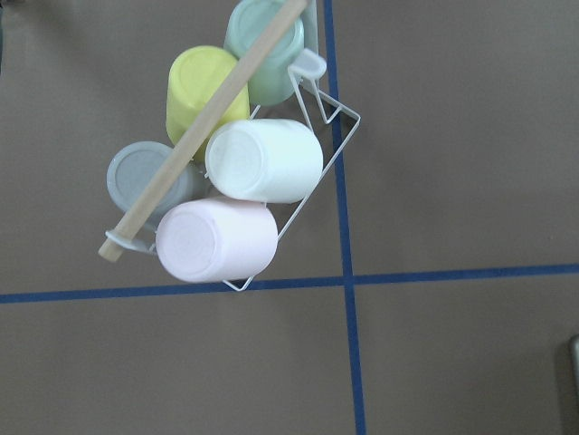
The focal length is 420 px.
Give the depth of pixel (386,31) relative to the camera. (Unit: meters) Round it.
That's 0.47 m.

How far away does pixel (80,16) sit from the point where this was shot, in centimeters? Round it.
Estimated at 51 cm.

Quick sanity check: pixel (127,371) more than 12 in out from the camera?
yes

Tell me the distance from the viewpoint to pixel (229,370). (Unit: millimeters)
Maybe 432 mm.

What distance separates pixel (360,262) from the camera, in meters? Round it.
Looks like 0.44 m.

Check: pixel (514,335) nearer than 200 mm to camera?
no

